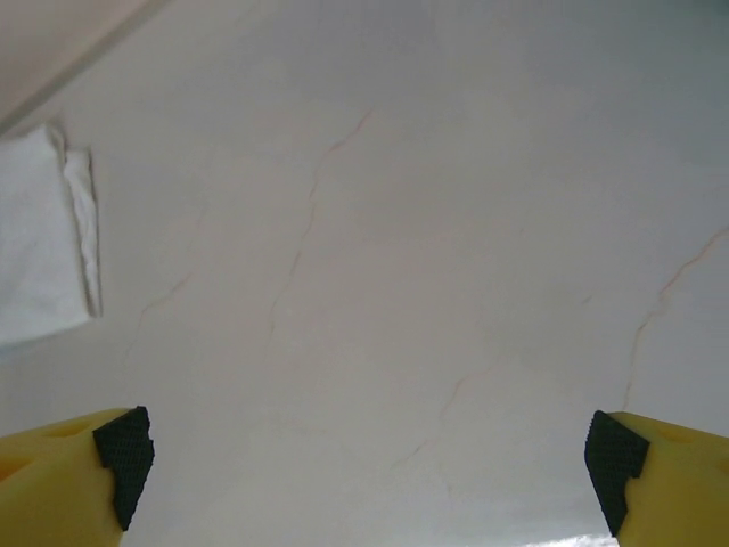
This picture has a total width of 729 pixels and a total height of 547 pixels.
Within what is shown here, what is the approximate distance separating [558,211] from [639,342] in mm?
96

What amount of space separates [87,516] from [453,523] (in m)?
0.297

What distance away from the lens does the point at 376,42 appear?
1.180 feet

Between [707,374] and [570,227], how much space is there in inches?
4.57

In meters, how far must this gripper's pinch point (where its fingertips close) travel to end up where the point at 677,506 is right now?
0.054

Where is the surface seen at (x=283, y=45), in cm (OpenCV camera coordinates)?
(-7.1, -20.4, 39.7)

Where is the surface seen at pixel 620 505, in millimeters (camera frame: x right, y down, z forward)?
(48, 43, 83)

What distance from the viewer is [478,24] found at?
0.326 m

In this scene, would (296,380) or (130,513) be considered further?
(296,380)

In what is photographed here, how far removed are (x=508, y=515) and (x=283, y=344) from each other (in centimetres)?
21.1

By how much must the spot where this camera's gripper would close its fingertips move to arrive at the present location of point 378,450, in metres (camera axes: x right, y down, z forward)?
(0.011, 0.101, 0.247)

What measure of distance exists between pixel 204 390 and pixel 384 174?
10.02 inches

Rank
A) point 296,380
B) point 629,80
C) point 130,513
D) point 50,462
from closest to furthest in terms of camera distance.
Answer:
point 50,462 < point 130,513 < point 629,80 < point 296,380

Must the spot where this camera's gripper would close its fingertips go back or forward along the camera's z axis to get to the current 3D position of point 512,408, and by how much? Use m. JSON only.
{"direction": "forward", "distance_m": 0.209}

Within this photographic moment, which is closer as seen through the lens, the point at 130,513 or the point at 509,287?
the point at 130,513

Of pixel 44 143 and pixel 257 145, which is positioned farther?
pixel 44 143

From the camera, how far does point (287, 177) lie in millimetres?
388

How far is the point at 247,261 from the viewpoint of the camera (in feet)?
1.313

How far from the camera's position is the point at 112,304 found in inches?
18.50

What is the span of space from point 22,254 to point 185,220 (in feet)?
0.731

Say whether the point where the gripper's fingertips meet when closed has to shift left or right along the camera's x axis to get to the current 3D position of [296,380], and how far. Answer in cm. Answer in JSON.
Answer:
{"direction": "left", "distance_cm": 5.6}

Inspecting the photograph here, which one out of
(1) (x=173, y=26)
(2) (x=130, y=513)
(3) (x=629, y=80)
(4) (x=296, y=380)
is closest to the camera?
(2) (x=130, y=513)

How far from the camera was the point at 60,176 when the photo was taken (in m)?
0.507

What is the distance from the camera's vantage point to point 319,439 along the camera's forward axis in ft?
1.187

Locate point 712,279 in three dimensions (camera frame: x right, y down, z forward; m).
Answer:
(0.206, 0.004, 0.261)

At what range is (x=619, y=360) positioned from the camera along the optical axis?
27.8 centimetres

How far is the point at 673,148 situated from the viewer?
0.272m
